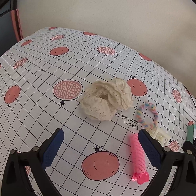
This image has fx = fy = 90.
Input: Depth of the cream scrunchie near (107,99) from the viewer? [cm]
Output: about 17.3 cm
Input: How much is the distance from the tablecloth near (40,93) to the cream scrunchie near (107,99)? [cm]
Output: about 15.9 cm
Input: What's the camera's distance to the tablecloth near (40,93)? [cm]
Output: about 19.5 cm
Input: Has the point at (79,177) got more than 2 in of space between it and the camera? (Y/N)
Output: Y
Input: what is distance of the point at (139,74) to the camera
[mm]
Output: about 274 mm
